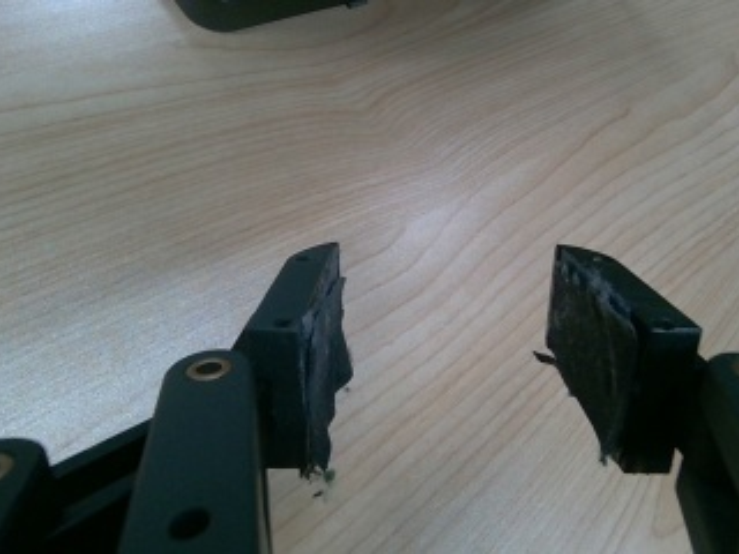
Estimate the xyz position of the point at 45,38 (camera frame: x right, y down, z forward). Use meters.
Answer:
(-0.101, -0.074, 0.161)

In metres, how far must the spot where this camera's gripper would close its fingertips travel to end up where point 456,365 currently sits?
0.06

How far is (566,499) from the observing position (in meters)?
0.15

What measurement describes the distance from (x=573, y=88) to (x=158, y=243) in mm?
202

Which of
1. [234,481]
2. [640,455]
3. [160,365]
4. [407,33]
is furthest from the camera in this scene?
[407,33]

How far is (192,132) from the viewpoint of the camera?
0.536 feet

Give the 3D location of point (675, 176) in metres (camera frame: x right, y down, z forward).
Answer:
(0.150, -0.049, 0.237)

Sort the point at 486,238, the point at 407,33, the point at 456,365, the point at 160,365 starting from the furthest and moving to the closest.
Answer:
the point at 407,33
the point at 486,238
the point at 456,365
the point at 160,365

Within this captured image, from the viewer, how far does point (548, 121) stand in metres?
0.22

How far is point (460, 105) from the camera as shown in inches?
8.19

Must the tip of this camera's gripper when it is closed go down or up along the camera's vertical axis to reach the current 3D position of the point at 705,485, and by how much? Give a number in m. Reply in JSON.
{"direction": "down", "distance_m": 0.027}

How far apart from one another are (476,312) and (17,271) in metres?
0.13

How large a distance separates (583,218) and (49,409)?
19.2cm

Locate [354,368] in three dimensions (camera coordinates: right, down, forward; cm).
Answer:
(-0.4, 2.7, 14.8)

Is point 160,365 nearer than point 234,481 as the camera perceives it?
No

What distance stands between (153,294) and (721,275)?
9.15 inches

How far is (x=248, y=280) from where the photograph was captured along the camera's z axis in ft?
0.49

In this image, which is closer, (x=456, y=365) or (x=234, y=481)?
(x=234, y=481)

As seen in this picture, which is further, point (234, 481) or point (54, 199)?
point (54, 199)

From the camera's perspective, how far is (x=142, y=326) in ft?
0.44

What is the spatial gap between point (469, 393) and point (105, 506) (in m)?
0.11

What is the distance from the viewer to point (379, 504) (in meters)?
0.14

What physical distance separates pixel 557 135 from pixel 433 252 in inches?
3.78

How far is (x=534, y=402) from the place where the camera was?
0.532ft

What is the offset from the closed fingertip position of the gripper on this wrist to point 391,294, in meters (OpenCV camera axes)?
(-0.009, 0.004, 0.051)

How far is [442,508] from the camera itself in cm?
14.0

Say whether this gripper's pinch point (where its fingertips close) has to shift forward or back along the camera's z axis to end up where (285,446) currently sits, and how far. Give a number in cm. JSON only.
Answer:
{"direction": "back", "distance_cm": 3.2}
